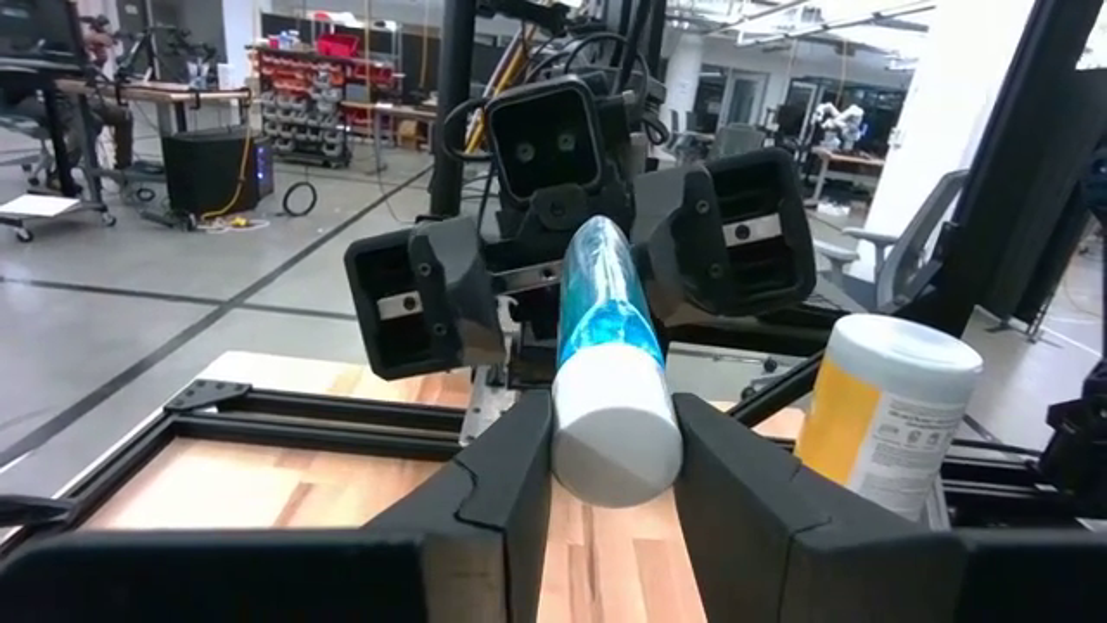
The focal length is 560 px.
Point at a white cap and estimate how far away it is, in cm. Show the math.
Position in the image: (616, 438)
Opposite edges: (617, 343), (617, 506)
Span in pixels = 506 − 343 = 163 px
True span ≈ 2.8 cm
Depth = focal length × true span / span in pixels = 560 × 2.8 / 163 = 9.6 cm
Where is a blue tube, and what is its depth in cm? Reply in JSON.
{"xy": [606, 312], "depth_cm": 11.5}
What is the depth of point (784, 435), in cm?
66.5
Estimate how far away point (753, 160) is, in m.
0.218
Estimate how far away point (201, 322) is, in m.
2.532
